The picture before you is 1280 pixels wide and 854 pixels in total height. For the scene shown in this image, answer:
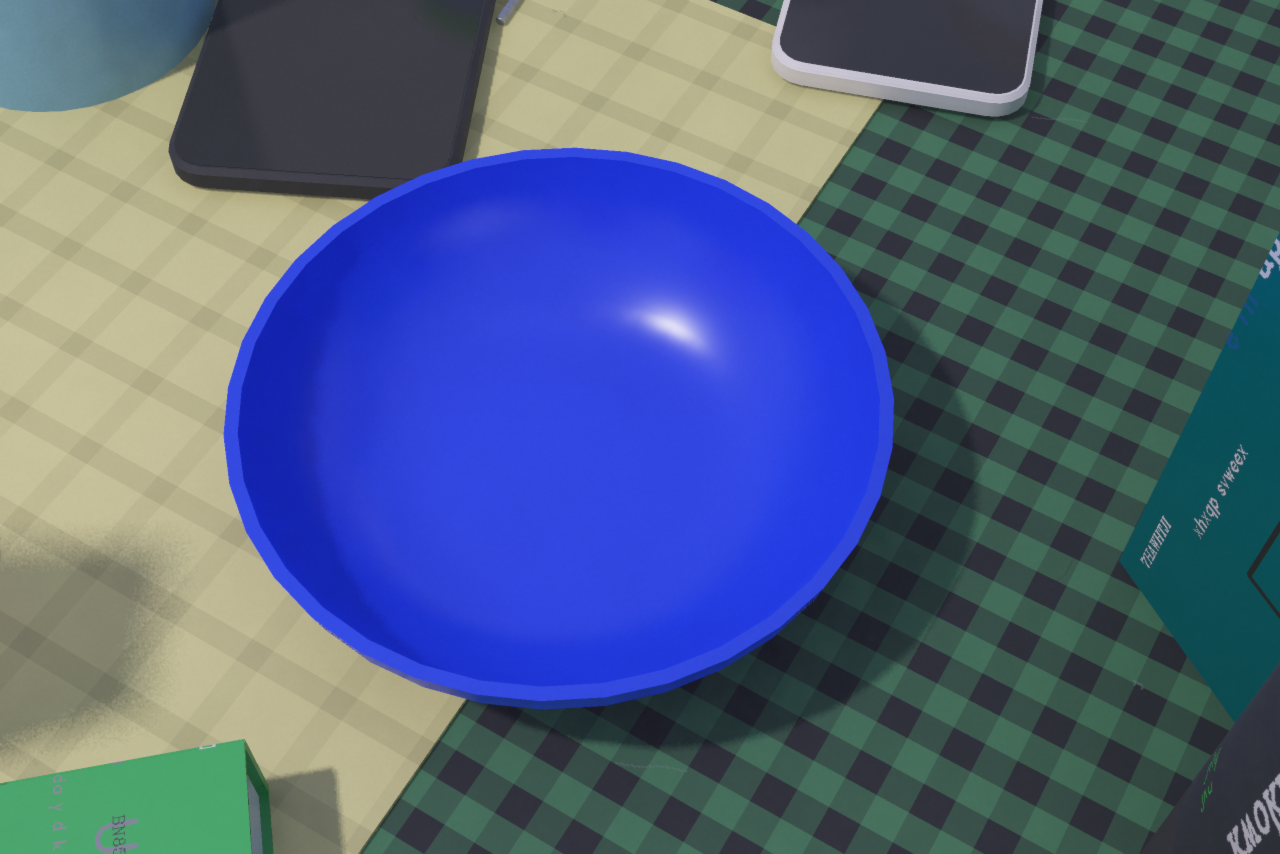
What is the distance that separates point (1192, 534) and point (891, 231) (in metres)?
0.125

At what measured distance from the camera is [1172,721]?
1.156 ft

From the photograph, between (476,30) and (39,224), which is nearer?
(39,224)

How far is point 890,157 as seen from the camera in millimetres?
444

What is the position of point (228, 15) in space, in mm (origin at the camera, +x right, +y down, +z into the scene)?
(-116, -116, 462)

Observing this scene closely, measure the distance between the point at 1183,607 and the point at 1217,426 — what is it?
0.177 ft

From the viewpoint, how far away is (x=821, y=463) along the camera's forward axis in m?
0.368

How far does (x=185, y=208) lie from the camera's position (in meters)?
0.433

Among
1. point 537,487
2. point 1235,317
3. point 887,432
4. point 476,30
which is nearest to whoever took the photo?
point 887,432

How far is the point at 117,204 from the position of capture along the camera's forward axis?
43.4 cm

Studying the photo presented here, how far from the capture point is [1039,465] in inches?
15.30

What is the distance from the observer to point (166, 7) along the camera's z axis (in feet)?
1.469

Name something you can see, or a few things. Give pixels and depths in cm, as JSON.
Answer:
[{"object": "bowl", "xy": [559, 427], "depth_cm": 38.9}]

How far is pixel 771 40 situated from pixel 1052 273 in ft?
0.356

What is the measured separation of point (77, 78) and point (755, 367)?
0.204m

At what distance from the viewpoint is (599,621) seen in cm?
36.0

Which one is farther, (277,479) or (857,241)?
(857,241)

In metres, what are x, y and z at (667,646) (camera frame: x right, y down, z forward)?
(0.006, 0.046, 0.347)
